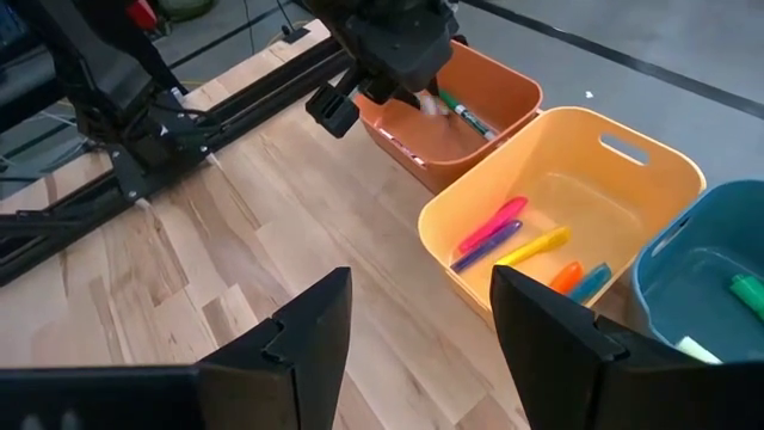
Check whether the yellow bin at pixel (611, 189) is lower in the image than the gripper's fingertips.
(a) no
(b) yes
a

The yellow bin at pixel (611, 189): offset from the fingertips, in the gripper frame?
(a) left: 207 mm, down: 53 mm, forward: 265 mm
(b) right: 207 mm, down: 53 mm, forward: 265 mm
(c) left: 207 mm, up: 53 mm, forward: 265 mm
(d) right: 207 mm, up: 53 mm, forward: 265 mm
b

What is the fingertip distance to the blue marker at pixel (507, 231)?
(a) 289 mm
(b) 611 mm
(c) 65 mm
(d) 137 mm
a

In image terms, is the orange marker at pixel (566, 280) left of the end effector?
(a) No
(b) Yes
a

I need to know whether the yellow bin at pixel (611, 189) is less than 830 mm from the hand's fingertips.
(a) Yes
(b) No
a

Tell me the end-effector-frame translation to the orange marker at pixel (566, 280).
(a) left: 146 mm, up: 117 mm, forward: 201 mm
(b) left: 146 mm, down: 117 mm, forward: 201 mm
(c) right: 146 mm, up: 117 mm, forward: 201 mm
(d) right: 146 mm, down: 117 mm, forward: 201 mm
d

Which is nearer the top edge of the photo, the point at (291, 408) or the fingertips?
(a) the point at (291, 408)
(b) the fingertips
b

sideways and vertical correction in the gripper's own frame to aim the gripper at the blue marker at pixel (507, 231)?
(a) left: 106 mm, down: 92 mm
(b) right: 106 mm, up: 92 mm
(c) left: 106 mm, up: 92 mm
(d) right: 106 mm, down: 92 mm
d

